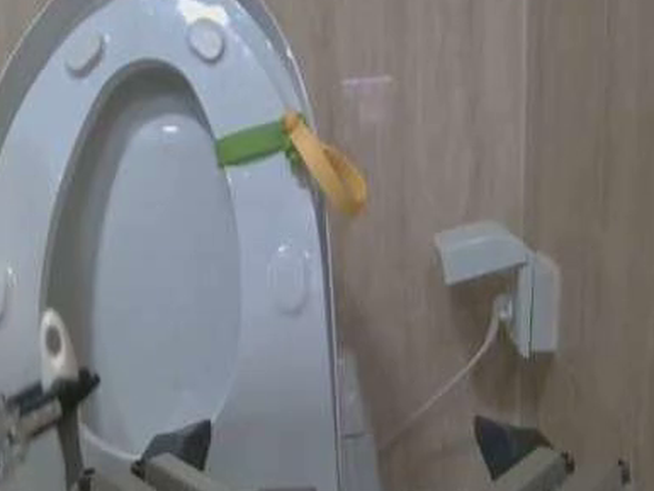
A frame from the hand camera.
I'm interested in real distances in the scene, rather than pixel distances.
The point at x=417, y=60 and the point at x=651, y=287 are 44.7 cm apart.
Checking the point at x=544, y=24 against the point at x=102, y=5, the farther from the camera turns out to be the point at x=544, y=24.
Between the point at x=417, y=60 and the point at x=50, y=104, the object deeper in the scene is the point at x=417, y=60.
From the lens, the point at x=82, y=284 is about 58.0 cm away.
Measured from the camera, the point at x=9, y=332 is 52.5 cm away.
